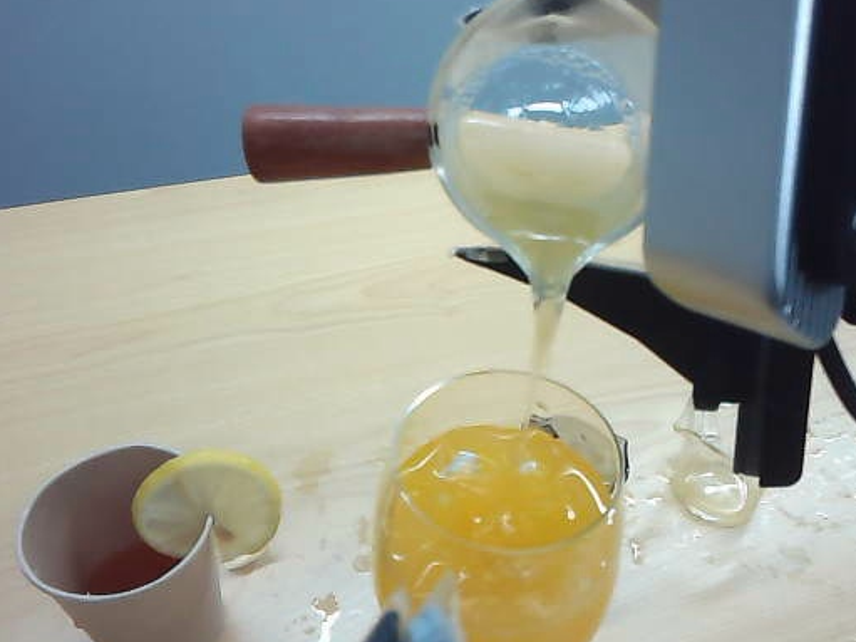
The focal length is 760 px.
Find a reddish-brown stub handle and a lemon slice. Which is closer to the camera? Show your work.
Reddish-brown stub handle: pixel (292, 143), depth ≈ 18.4 cm
Lemon slice: pixel (218, 483), depth ≈ 31.0 cm
Depths: 18.4 < 31.0
Answer: reddish-brown stub handle
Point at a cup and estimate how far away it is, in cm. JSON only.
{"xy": [154, 626], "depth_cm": 31.1}
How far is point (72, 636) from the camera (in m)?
0.367
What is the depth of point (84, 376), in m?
0.490
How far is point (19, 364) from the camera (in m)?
0.495
